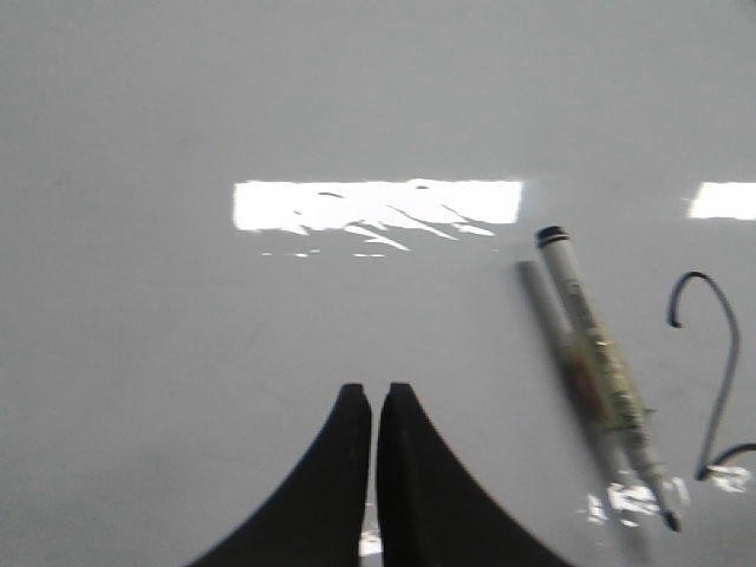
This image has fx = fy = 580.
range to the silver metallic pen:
0.26 meters
